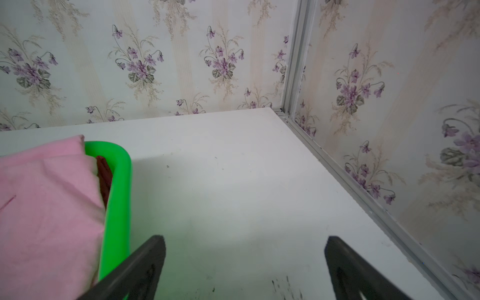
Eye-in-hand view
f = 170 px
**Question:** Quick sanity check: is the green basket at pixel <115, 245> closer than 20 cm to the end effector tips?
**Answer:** yes

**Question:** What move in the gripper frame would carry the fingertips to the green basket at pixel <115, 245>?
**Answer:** left: 8.8 cm; down: 2.1 cm; forward: 1.4 cm

